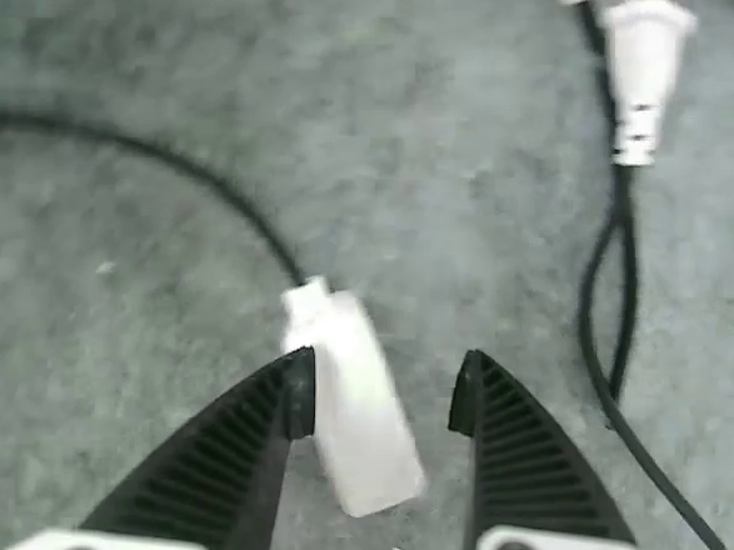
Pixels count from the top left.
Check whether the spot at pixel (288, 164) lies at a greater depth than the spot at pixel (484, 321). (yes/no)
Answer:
No
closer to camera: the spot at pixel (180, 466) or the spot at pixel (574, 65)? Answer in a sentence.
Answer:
Of the spot at pixel (180, 466) and the spot at pixel (574, 65), the one in front from the camera's view is the spot at pixel (180, 466).
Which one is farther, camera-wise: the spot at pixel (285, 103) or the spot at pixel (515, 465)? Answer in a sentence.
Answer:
Between the spot at pixel (285, 103) and the spot at pixel (515, 465), the one lying at greater depth is the spot at pixel (285, 103).
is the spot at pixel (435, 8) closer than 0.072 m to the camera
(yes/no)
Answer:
No
